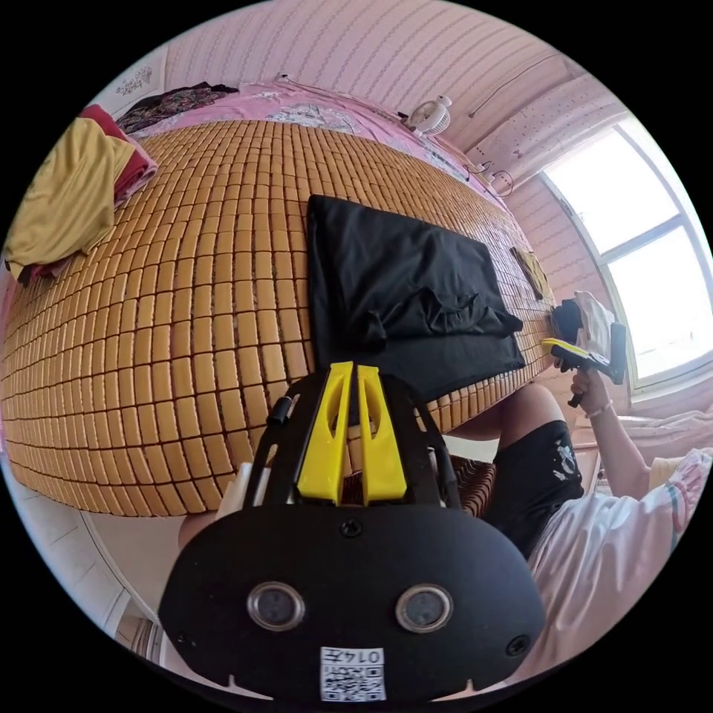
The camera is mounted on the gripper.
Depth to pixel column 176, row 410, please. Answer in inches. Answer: About 6.3in.
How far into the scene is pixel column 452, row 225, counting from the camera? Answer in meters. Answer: About 0.480m.
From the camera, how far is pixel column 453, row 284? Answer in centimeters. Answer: About 38.1cm.
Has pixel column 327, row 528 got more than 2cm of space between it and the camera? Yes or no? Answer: Yes.
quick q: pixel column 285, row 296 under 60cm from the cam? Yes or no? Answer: Yes.
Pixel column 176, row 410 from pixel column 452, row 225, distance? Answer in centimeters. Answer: About 70.0cm.
